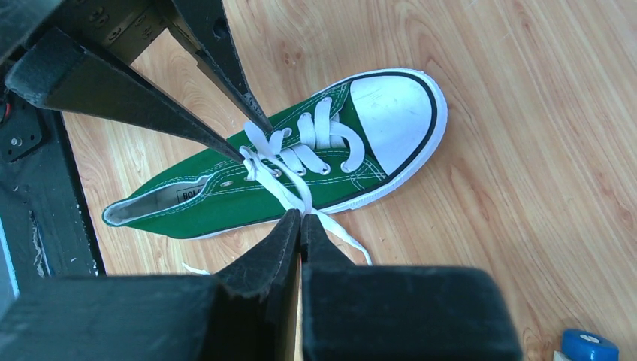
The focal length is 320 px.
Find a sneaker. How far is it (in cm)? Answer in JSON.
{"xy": [352, 141], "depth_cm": 21.4}
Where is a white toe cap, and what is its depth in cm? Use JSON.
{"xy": [390, 98], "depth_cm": 21.4}
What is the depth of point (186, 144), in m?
0.314
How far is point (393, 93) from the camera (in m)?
0.213
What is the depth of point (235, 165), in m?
0.224
